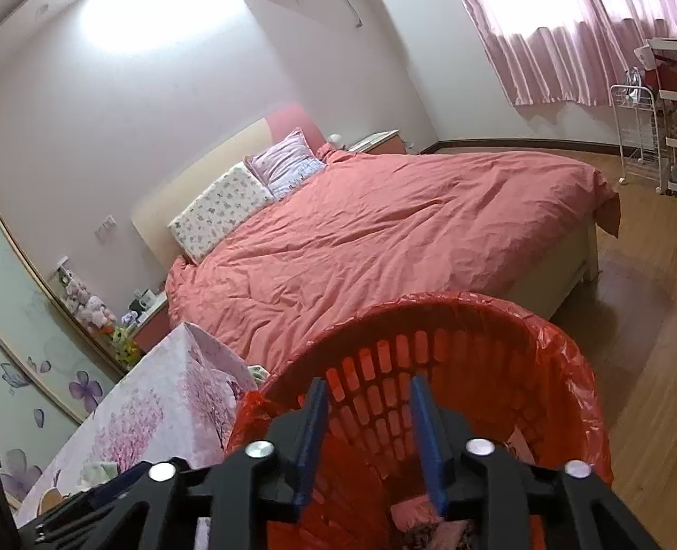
<question>What's the camera depth reading for the spot at pixel (138, 190) in mm?</question>
<answer>It's about 1993 mm away.</answer>
<question>So is the spot at pixel (509, 256) further from the camera than 1000 mm, would you say? Reply YES or NO.</question>
<answer>NO</answer>
<question>The spot at pixel (579, 111) — depth in mm?</question>
<answer>It's roughly 1550 mm from the lens.</answer>
<question>Please tell me the depth of the spot at pixel (562, 178) as seen from the camera. Report lengths in mm.</question>
<answer>I'd estimate 759 mm.</answer>
<question>Which is further into the scene, the spot at pixel (567, 180) or the spot at pixel (431, 129)?</question>
<answer>The spot at pixel (431, 129) sits farther back.</answer>
<question>What's the distance to the spot at pixel (607, 201) from the camera position in mm?</question>
<answer>I'd estimate 778 mm.</answer>
<question>How far is it from the spot at pixel (509, 256) over to the spot at pixel (562, 178) in mm?</question>
<answer>It comes to 364 mm.</answer>
